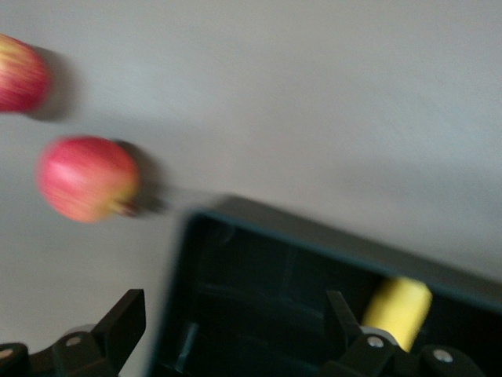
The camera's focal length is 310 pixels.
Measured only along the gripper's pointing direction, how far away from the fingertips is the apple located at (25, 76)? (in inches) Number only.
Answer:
4.5
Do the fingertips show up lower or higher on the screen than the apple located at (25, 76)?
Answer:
lower
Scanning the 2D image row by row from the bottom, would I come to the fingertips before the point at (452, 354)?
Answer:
no
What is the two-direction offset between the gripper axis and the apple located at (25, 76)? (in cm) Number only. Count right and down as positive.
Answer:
[-19.1, -15.4]
